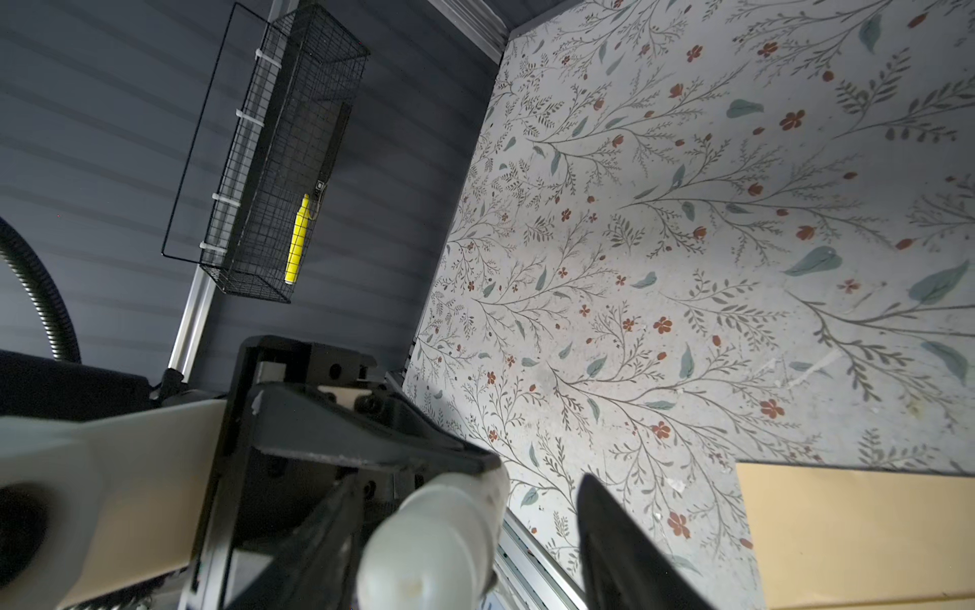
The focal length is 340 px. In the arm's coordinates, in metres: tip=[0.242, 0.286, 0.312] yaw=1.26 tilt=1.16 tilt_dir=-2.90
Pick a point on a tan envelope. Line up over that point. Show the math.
Tan envelope: pixel (854, 532)
Where the gripper would land: (490, 491)
Offset right in the picture ≈ 0.045 m
Offset up in the picture ≈ -0.034 m
Picture right, in the arm's axes = (cos(yaw), sin(yaw)) = (cos(1.26), sin(1.26)) = (0.306, 0.952)
Picture up, in the arm's axes = (-sin(yaw), cos(yaw)) = (-0.952, 0.306)
Move = offset right × picture right + offset up × picture up = 0.045 × (0.306, 0.952) + (-0.034) × (-0.952, 0.306) = (0.046, 0.032) m
Target = tip + move = (0.242, 0.286) + (0.046, 0.032) = (0.288, 0.318) m
Distance to move = √(0.046² + 0.032²) = 0.056 m
Lined up before moving (within 0.02 m)? 0.056 ≥ 0.02, so no
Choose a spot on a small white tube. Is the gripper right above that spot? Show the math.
Small white tube: pixel (432, 539)
Where the gripper would land: (490, 491)
Offset right in the picture ≈ 0.021 m (measured parallel to the ground, though from here the point appears left of the landing spot)
Offset up in the picture ≈ -0.005 m
Picture right, in the arm's axes = (cos(yaw), sin(yaw)) = (cos(1.26), sin(1.26)) = (0.306, 0.952)
Picture up, in the arm's axes = (-sin(yaw), cos(yaw)) = (-0.952, 0.306)
Move = offset right × picture right + offset up × picture up = 0.021 × (0.306, 0.952) + (-0.005) × (-0.952, 0.306) = (0.011, 0.018) m
Target = tip + move = (0.242, 0.286) + (0.011, 0.018) = (0.253, 0.304) m
Distance to move = √(0.011² + 0.018²) = 0.021 m
Lined up (within 0.02 m)? 0.021 ≥ 0.02, so no
